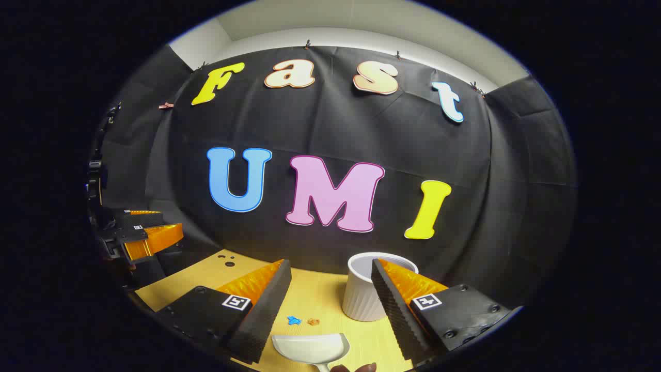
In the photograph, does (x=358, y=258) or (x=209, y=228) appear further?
(x=209, y=228)

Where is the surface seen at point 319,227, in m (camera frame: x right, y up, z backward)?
(-0.049, -0.179, -0.688)

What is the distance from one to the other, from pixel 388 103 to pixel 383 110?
5.3cm

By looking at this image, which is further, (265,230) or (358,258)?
(265,230)

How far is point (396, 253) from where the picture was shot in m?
0.697

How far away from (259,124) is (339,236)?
0.669 m

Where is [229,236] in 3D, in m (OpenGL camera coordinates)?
(-0.542, -0.280, -0.719)

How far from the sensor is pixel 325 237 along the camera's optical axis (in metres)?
0.695

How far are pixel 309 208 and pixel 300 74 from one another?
72.1 cm

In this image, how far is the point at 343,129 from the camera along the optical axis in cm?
62.2

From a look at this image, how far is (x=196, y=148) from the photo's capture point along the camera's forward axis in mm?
643

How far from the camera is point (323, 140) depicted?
63.4cm

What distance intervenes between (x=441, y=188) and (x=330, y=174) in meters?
0.516

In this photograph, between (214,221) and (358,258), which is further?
(214,221)

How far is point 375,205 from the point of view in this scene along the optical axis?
666 millimetres

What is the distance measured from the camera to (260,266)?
0.700 meters

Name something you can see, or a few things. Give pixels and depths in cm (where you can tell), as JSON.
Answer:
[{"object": "white dustpan", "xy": [310, 349]}, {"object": "garbage bin", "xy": [361, 294], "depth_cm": 38.5}, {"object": "small brownish scrap", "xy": [312, 322]}]

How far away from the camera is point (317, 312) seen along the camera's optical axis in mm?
442
